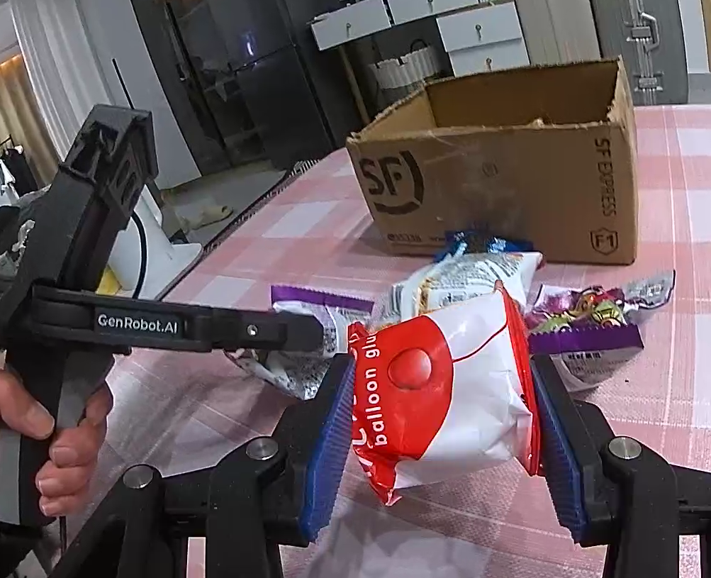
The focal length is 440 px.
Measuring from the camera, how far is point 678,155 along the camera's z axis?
34.8 cm

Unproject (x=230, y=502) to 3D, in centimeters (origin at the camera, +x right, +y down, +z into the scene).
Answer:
(-2.4, 3.8, 7.0)

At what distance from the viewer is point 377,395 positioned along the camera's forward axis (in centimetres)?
12.3

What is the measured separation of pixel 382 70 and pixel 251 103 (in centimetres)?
103.6

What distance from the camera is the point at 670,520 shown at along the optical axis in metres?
0.05

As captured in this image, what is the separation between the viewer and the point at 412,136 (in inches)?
11.97

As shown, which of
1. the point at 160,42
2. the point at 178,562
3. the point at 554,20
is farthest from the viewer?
the point at 160,42

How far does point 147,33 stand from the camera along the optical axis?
9.405 ft

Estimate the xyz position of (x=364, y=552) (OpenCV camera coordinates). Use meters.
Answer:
(-0.002, 0.133, 0.191)

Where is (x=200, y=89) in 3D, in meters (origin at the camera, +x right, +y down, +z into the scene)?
(-1.278, -1.498, 3.002)

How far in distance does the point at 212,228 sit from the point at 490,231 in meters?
2.39

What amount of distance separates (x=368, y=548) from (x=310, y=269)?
296mm

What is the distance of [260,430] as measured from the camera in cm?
28.9

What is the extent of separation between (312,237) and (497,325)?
40.1 centimetres

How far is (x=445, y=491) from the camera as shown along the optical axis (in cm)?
20.3

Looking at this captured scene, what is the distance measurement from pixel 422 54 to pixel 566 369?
2.25 meters

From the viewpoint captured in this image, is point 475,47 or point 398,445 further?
point 475,47

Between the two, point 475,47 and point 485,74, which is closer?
point 485,74

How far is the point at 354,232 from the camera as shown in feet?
1.54

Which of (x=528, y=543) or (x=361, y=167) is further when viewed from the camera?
(x=361, y=167)

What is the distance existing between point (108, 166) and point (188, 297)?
0.35 meters

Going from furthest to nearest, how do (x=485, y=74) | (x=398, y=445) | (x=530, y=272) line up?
(x=485, y=74)
(x=530, y=272)
(x=398, y=445)

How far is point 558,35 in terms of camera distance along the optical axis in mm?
1579
